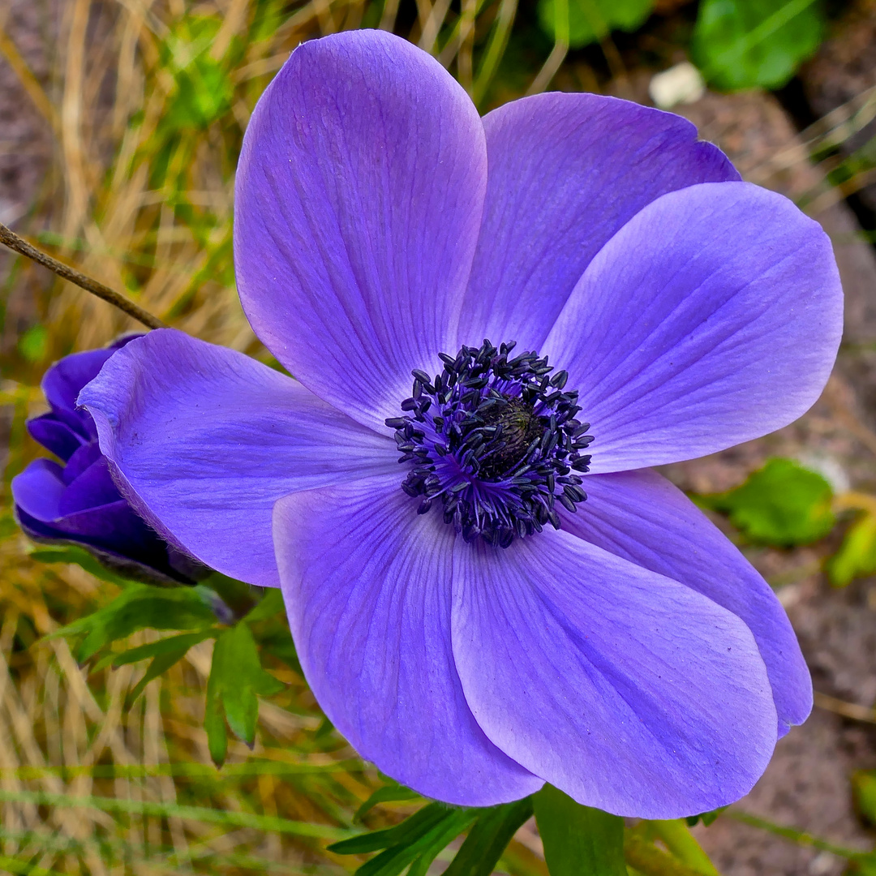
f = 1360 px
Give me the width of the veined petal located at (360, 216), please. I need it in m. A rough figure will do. 0.02 m
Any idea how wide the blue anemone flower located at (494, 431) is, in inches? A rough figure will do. 3 in
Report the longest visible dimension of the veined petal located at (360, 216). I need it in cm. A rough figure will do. 3 cm
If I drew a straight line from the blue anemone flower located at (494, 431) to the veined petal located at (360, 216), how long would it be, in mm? 23 mm
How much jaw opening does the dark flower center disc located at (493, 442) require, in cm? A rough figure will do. 2 cm
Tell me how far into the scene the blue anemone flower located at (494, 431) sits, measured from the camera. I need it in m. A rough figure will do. 0.13 m
